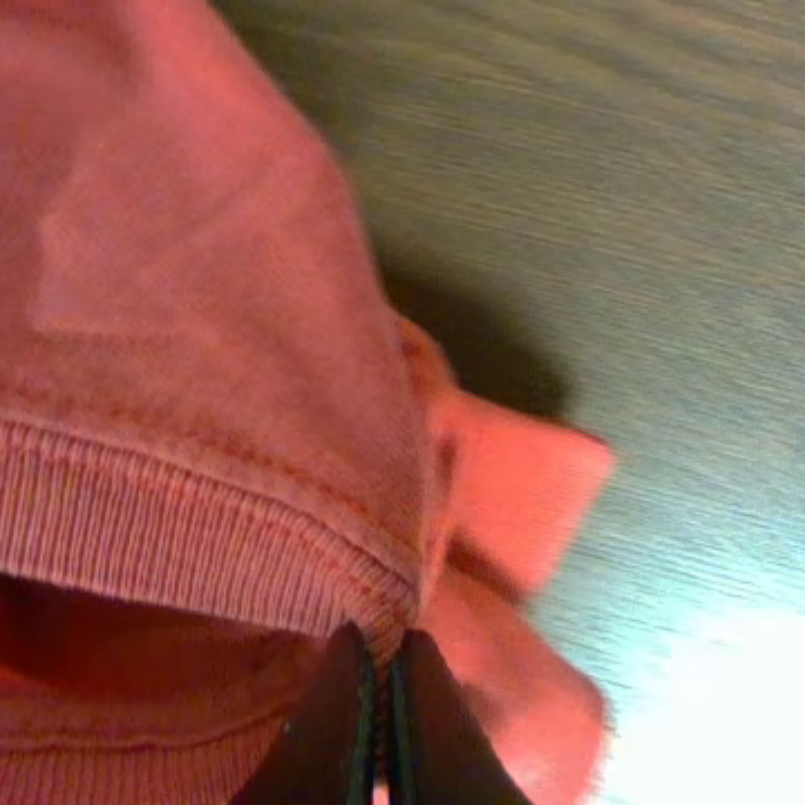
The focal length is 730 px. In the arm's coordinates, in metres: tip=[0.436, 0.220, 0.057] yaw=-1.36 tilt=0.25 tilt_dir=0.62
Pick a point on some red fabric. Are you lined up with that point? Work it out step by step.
Red fabric: at (10, 276)
Going straight down, the gripper lands at: (409, 503)
Offset right in the picture ≈ -0.054 m
Offset up in the picture ≈ 0.049 m
Picture right, in the arm's axes = (cos(yaw), sin(yaw)) = (cos(-1.36), sin(-1.36)) = (0.209, -0.978)
Picture up, in the arm's axes = (-sin(yaw), cos(yaw)) = (0.978, 0.209)
Move = offset right · picture right + offset up · picture up = -0.054 · (0.209, -0.978) + 0.049 · (0.978, 0.209) = (0.037, 0.063) m
Goal = tip + move = (0.436, 0.220) + (0.037, 0.063) = (0.473, 0.283) m
Length of the move = √(0.037² + 0.063²) = 0.073 m
Lined up (within 0.02 m)? 0.073 ≥ 0.02, so no
